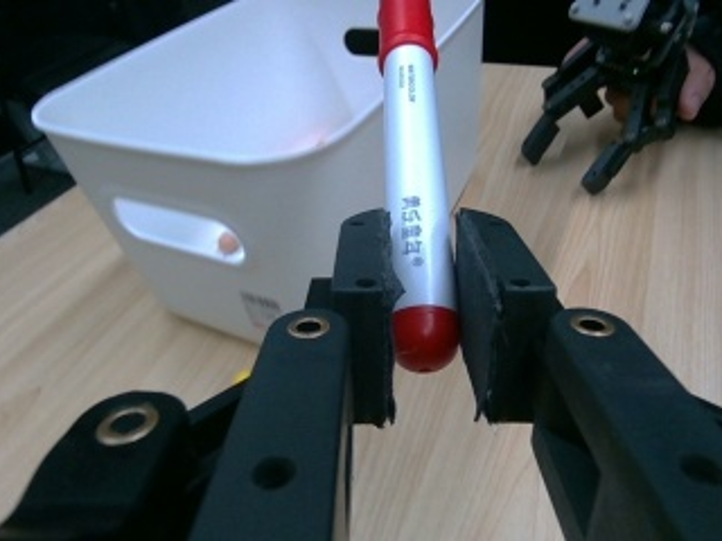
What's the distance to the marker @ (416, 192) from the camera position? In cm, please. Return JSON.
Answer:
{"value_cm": 12.8}
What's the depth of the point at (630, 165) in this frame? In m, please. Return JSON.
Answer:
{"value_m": 0.400}
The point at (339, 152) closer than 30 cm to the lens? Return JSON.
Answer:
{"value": true}
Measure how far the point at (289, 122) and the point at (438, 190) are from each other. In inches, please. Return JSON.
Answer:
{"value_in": 13.3}
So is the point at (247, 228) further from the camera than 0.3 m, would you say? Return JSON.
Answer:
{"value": false}
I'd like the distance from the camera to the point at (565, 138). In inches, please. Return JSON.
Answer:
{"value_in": 17.5}
